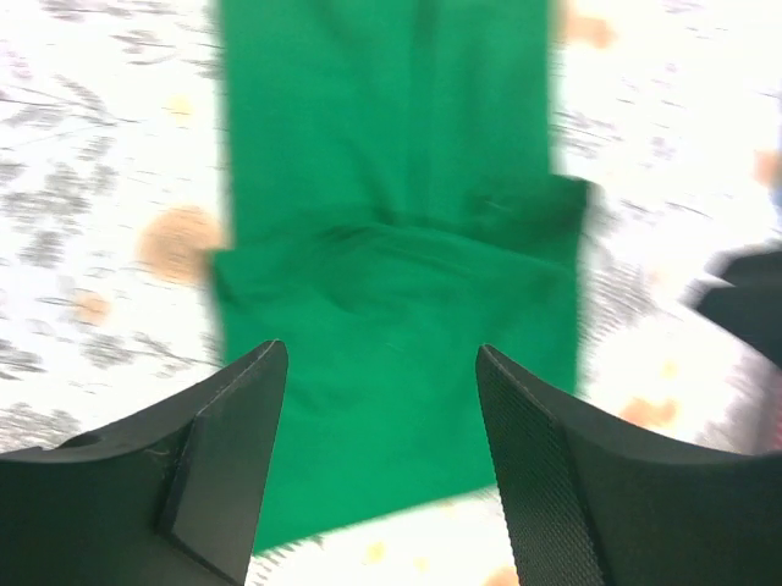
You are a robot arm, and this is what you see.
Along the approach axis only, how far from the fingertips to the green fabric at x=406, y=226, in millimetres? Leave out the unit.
131
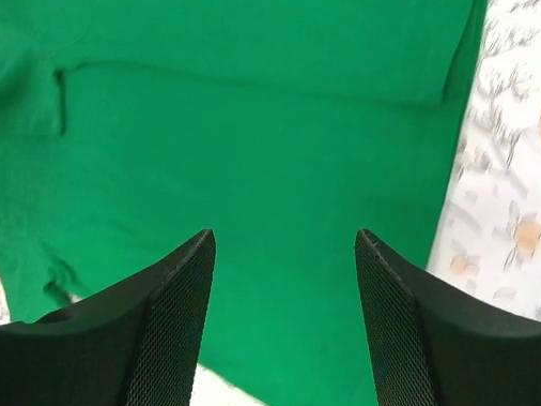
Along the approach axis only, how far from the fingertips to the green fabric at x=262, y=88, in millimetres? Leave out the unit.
172
